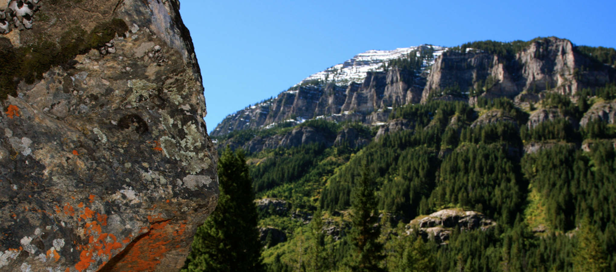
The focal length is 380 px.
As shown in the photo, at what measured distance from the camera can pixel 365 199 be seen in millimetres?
27078

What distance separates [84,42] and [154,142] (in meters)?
1.32

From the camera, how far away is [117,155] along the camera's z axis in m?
4.15

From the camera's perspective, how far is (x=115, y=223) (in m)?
3.95

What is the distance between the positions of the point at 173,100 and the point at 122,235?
174 cm

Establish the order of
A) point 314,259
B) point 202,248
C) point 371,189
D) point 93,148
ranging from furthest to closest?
1. point 314,259
2. point 371,189
3. point 202,248
4. point 93,148

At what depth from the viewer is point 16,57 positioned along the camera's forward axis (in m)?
3.80

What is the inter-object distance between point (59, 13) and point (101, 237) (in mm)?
2413

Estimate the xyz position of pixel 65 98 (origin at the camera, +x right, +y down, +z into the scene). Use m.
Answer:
(-2.61, -0.40, 4.05)

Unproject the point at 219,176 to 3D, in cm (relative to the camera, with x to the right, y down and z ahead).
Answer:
(-422, 195, 1805)

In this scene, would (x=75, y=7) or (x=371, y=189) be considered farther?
(x=371, y=189)

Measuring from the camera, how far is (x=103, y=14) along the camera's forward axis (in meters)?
4.23

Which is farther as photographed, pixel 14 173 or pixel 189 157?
pixel 189 157

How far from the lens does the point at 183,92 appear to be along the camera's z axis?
4.95 meters

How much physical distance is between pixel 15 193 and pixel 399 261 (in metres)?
36.3

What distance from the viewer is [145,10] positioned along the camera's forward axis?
174 inches

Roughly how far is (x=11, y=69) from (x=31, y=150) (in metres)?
0.90

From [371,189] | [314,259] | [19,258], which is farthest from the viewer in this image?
[314,259]

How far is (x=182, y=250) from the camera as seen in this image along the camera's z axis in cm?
508

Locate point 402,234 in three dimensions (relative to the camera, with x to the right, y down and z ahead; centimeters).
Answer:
(1019, 1058, 4041)

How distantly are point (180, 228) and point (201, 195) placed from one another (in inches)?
20.8

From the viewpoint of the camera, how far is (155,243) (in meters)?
4.68

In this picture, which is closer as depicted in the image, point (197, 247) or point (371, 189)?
point (197, 247)
